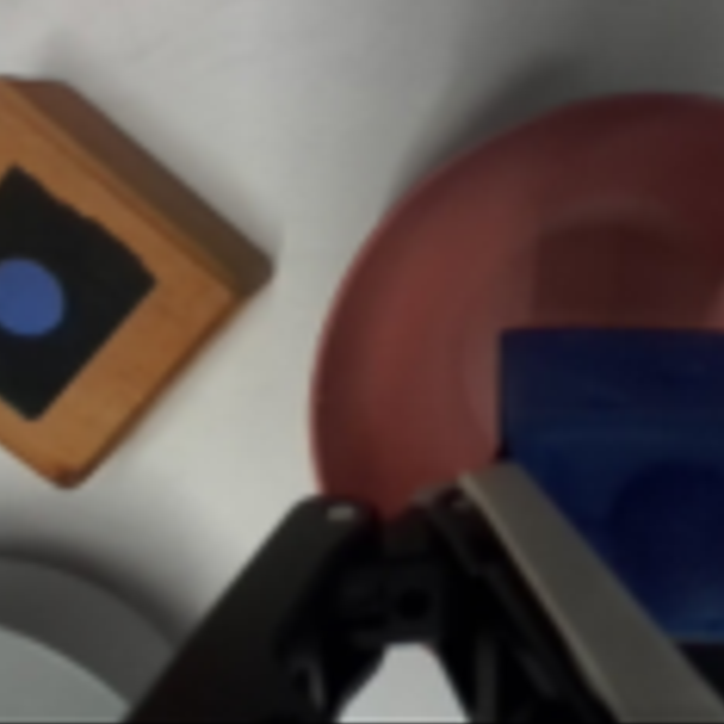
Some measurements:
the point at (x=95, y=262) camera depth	22.3cm
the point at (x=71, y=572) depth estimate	29.5cm
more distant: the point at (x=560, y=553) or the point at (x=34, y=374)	the point at (x=34, y=374)
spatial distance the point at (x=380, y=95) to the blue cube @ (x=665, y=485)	16.4cm
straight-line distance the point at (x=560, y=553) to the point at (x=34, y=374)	18.7cm
